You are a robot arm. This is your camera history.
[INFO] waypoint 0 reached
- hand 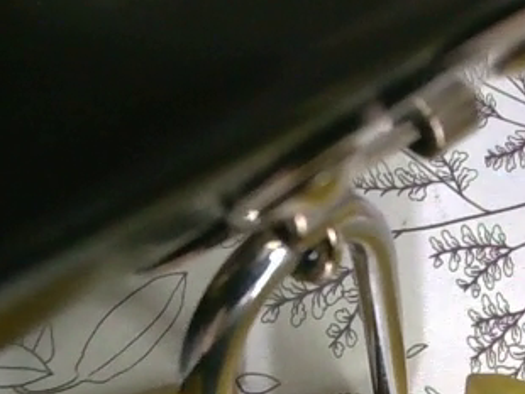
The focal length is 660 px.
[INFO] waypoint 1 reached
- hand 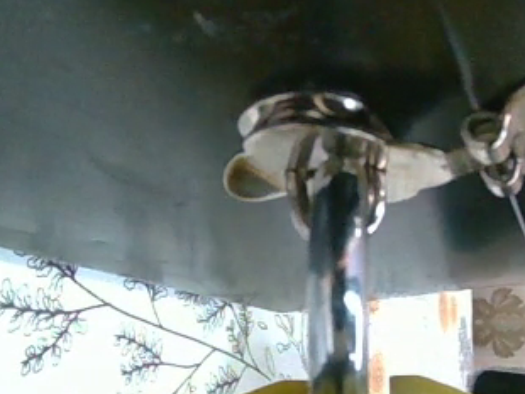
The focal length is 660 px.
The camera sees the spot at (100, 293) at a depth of 5.8 inches.
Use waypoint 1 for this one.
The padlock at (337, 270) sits 2.6 inches from the camera.
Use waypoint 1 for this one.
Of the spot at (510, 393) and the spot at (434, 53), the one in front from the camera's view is the spot at (434, 53).
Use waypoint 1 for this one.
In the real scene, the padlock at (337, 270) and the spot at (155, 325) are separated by 4.2 inches, point to point.
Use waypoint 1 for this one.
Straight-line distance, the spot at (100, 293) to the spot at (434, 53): 4.2 inches.
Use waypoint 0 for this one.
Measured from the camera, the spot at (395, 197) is 4.8 inches away.
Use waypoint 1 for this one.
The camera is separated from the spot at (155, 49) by 2.5 inches.
